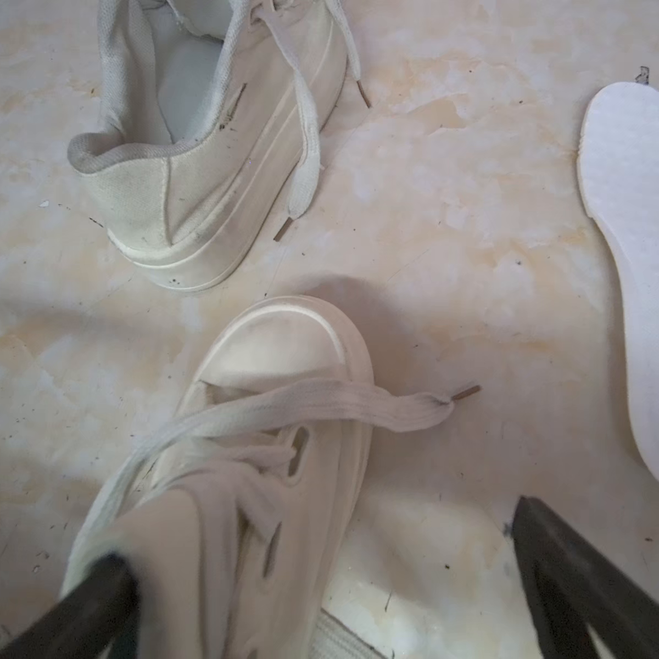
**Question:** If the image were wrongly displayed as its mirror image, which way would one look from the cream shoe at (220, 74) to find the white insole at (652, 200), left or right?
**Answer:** left

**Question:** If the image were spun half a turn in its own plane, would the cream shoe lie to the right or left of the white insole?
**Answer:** right

